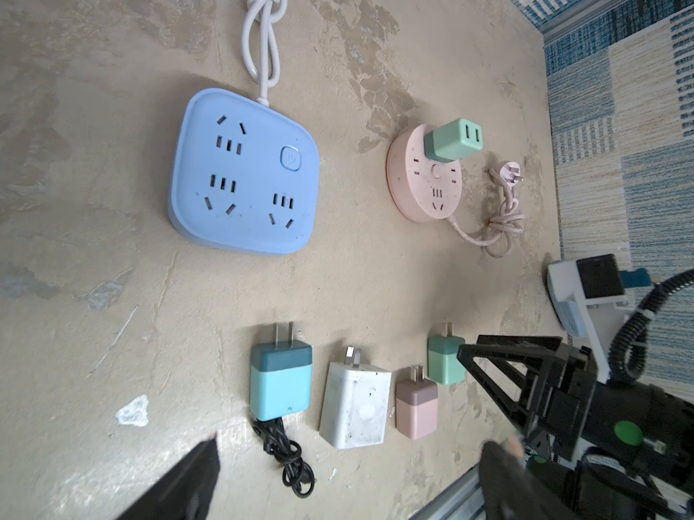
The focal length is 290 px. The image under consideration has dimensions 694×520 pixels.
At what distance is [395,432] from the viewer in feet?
1.037

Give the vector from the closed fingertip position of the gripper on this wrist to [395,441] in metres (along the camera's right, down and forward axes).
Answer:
(0.051, 0.136, 0.221)

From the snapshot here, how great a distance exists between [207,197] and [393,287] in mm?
197

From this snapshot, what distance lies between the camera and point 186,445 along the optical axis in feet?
0.659

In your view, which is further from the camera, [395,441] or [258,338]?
[395,441]

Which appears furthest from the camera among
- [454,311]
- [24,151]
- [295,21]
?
[454,311]

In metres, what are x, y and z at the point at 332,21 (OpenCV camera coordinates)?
(-0.013, -0.205, 0.261)

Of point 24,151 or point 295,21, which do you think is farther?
point 295,21

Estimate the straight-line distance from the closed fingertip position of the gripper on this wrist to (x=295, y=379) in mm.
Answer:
131

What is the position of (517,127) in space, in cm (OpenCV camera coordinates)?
(28.8, -21.1, 48.1)

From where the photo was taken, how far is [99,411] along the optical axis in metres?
0.175

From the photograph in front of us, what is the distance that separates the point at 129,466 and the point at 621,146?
2.785 ft

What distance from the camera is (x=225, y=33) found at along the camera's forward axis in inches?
8.10

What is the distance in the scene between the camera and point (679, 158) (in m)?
0.505

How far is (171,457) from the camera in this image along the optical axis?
0.196 m

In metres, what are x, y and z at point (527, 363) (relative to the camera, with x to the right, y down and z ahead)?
(0.154, 0.083, 0.246)

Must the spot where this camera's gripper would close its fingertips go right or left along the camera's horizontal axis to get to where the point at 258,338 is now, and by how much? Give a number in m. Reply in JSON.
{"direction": "left", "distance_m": 0.070}

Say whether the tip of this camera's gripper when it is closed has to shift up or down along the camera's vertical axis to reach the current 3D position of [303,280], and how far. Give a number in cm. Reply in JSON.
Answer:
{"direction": "up", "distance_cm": 3.2}

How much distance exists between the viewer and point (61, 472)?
16.7 centimetres

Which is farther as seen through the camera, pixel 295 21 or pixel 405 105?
pixel 405 105

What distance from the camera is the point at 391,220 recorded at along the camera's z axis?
0.995ft

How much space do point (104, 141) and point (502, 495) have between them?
24.0 cm

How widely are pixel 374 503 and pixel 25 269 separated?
1.099 feet

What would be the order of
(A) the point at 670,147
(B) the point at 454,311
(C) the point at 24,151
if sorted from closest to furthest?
(C) the point at 24,151
(B) the point at 454,311
(A) the point at 670,147

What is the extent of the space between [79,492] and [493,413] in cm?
46.5

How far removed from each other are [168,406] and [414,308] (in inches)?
9.31

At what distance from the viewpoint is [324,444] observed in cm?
26.3
